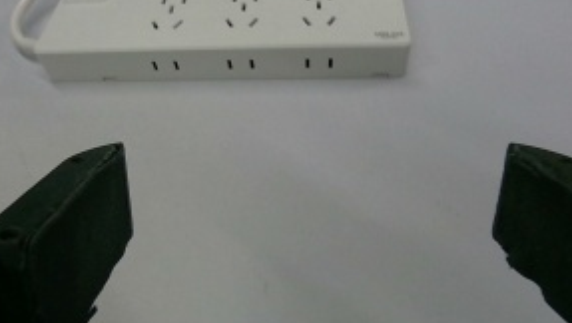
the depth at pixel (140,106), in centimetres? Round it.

about 24 centimetres

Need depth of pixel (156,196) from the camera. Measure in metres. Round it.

about 0.21 metres

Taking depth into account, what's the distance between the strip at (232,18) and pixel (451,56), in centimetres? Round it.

about 13 centimetres

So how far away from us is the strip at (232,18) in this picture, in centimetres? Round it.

about 24 centimetres

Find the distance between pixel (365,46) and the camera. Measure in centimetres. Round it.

about 23 centimetres

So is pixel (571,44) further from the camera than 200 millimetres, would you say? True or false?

true

